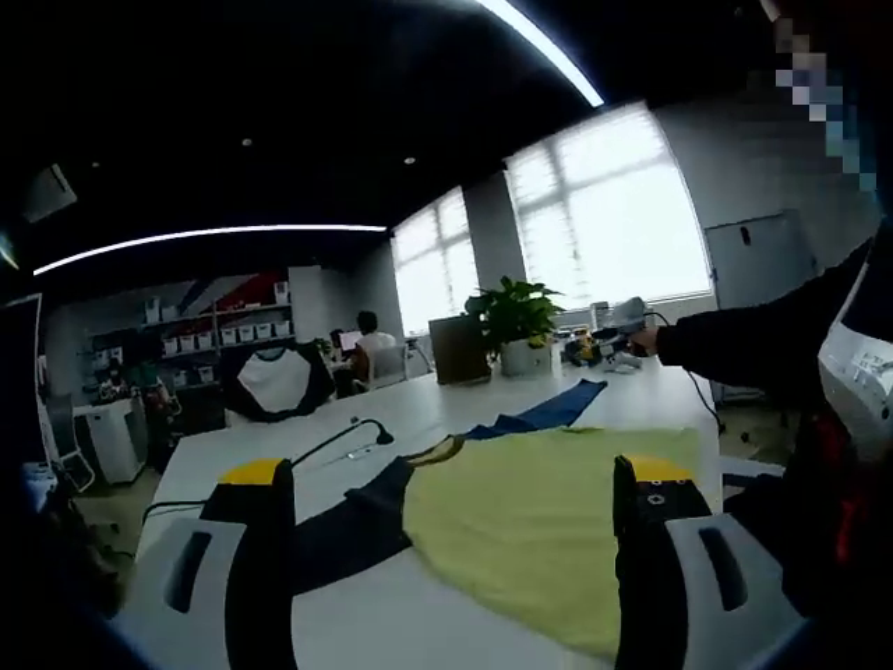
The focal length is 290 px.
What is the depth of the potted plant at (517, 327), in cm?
110.6
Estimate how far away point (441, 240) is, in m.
3.77
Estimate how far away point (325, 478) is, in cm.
41.7
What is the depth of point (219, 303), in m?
3.82
